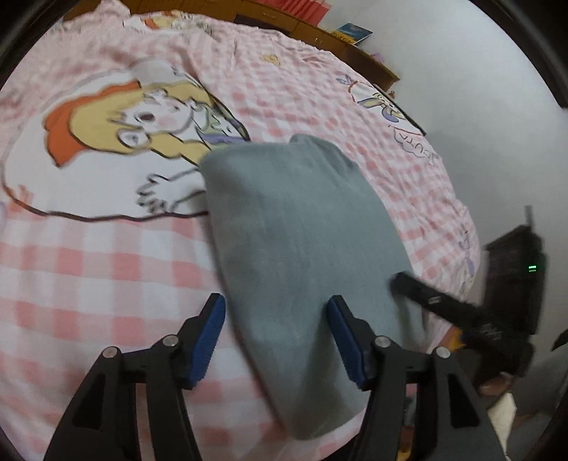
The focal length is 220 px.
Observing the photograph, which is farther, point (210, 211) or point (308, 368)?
point (210, 211)

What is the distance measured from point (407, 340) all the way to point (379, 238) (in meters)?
0.09

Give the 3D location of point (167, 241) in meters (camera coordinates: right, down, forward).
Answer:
(-0.064, 0.000, 0.117)

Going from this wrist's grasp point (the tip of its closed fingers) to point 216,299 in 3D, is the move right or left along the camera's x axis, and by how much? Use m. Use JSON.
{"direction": "left", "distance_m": 0.030}

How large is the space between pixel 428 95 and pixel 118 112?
2.15 m

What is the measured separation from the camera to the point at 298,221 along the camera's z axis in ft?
0.44

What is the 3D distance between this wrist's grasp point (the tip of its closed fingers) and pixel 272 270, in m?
0.02

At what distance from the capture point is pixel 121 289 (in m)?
0.09

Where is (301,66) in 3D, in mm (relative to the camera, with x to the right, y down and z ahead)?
(72, -473, 442)

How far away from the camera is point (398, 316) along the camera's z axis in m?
0.15

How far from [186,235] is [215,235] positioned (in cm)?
1.8

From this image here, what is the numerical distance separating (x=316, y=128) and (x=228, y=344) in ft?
1.00

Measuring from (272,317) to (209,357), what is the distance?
0.139ft

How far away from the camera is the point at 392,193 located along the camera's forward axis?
31.3 cm

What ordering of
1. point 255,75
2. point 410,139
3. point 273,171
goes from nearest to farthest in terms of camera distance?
point 273,171, point 255,75, point 410,139

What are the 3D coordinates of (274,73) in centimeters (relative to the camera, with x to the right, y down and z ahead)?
(-0.1, -34.5, 34.6)

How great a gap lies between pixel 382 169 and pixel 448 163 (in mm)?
1549

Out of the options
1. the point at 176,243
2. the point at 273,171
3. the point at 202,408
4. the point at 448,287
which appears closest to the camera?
the point at 202,408

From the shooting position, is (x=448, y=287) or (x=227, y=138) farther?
(x=448, y=287)

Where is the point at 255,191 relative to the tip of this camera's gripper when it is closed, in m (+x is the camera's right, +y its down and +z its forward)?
(-0.012, -0.066, 0.002)

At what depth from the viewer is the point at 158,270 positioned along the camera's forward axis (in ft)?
0.35

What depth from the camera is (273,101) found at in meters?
0.28

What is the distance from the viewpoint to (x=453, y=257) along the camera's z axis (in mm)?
298

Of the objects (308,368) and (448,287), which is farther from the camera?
(448,287)

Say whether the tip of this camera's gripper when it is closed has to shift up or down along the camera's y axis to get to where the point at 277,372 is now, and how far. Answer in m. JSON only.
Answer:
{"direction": "down", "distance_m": 0.036}

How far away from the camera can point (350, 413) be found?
0.325ft

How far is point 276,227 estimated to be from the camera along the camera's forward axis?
0.424 ft
